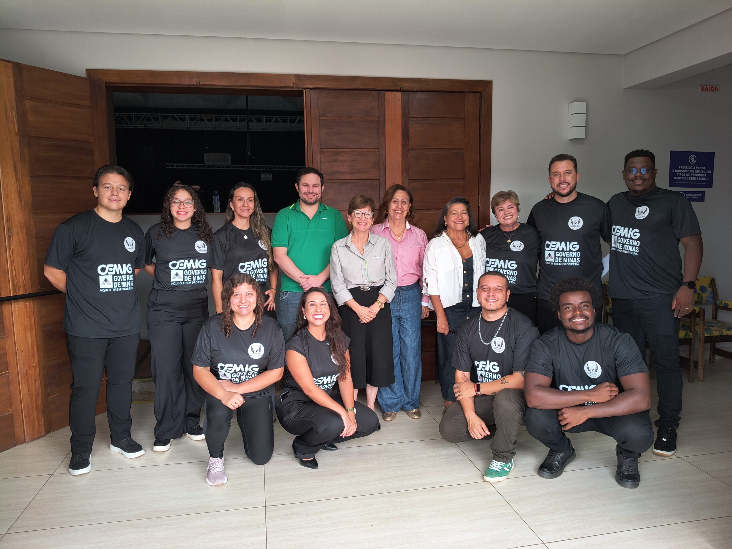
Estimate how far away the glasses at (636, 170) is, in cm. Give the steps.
Edges: (624, 170), (652, 169)
Actual size ≈ 17.2 cm
Size in the image = √((652 − 624)² + (170 − 169)²) = 28 px
Focal length ≈ 550 px
Distance from the camera = focal length × actual size ÷ size in the image = 550 × 17.2 ÷ 28 = 337.9 cm
